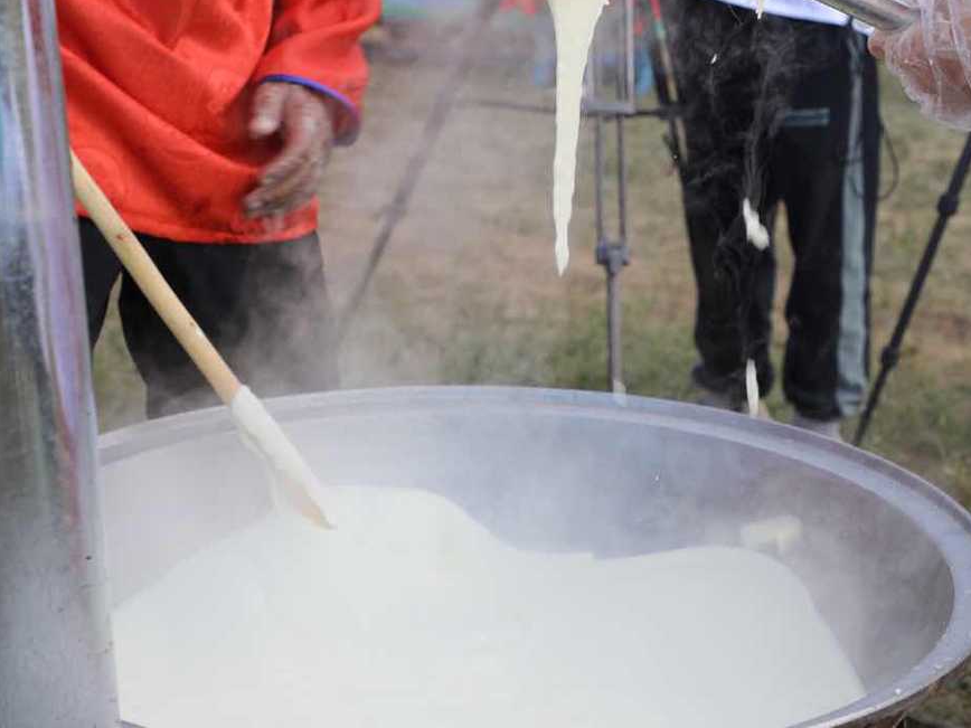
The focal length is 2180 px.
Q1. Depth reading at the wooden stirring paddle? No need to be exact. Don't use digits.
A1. Two hundred ten centimetres

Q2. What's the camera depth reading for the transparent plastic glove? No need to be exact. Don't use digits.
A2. Two hundred eleven centimetres

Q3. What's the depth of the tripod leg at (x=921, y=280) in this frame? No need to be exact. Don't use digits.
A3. Three hundred sixty-three centimetres

